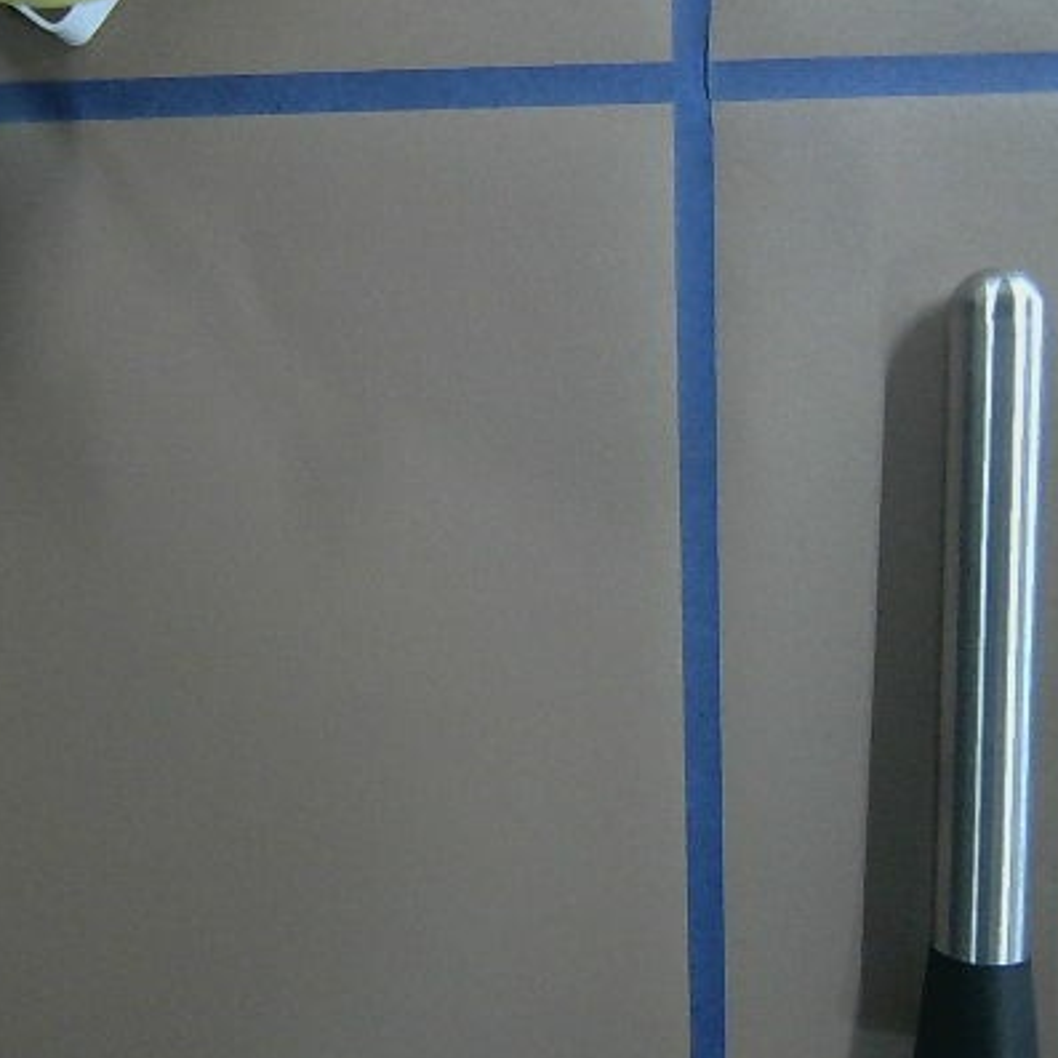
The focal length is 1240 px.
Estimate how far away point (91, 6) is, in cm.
29.8
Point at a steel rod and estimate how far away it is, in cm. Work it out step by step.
Pixel: (992, 680)
Edges: (940, 686), (1036, 687)
Apparent size = sqrt((1036 - 940)^2 + (687 - 686)^2) = 96 px
Actual size: about 2.4 cm
Distance from the camera = focal length * actual size / apparent size = 1240 * 2.4 / 96 = 31.0 cm
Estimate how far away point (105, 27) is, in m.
0.309
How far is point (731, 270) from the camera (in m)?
0.317
